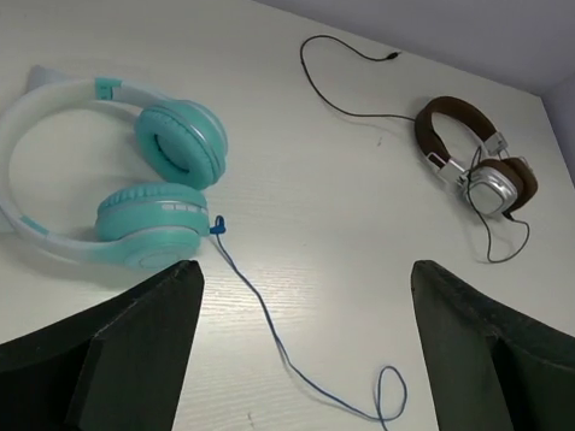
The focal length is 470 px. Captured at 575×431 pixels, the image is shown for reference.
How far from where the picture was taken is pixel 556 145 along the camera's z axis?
33.84 inches

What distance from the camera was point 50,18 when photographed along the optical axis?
47.9 centimetres

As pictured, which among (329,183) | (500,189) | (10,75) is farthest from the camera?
(500,189)

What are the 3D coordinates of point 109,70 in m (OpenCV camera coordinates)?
(-0.178, -0.145, 0.485)

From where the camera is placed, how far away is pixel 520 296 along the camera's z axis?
63.8cm

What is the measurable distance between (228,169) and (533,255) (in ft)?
1.595

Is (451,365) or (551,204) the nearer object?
(451,365)

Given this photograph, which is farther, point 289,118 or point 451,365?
point 289,118

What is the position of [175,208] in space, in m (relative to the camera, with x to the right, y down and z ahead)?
(-0.087, -0.005, 0.377)

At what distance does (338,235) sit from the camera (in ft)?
1.751

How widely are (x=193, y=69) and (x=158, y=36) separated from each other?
0.167 feet

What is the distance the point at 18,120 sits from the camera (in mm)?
411

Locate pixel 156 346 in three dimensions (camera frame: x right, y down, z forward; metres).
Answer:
(-0.031, 0.032, 0.116)

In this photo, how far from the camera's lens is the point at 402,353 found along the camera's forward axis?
509 mm

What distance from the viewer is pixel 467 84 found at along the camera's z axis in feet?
2.610

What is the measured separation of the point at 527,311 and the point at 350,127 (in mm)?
356

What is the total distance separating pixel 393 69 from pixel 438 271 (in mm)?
643

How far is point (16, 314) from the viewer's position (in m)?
0.364

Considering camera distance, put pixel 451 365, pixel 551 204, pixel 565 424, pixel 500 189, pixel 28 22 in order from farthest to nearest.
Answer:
pixel 551 204 > pixel 500 189 > pixel 28 22 > pixel 451 365 > pixel 565 424

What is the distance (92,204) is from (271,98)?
250 mm

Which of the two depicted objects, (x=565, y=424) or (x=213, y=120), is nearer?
(x=565, y=424)

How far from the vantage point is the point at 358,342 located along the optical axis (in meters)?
0.489

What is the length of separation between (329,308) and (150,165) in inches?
9.02
